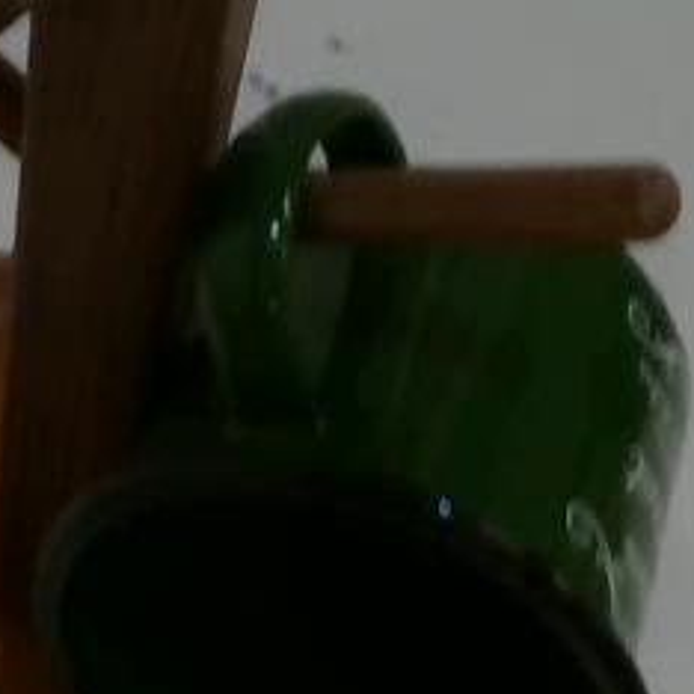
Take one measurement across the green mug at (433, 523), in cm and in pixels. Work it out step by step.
Actual size ≈ 7.6 cm
Edges: (157, 400), (642, 616)
Size in the image = sqrt((642 - 157)^2 + (616 - 400)^2) = 531 px
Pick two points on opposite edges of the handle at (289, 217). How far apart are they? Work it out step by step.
Actual size ≈ 4.4 cm
Edges: (226, 396), (333, 94)
Size in the image = sqrt((333 - 226)^2 + (396 - 94)^2) = 320 px
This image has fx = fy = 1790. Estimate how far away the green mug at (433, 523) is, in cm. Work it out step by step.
Depth = focal length * actual size / size in the image = 1790 * 7.6 / 531 = 25.6 cm
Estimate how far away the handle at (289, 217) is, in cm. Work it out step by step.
Depth = focal length * actual size / size in the image = 1790 * 4.4 / 320 = 24.6 cm
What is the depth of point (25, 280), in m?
0.25
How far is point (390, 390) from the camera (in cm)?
24.2
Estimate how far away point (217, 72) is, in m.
0.21
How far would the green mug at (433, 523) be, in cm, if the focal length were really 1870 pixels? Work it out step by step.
Depth = focal length * actual size / size in the image = 1870 * 7.6 / 531 = 26.8 cm
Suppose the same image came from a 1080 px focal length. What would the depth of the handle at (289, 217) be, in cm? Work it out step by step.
Depth = focal length * actual size / size in the image = 1080 * 4.4 / 320 = 14.8 cm
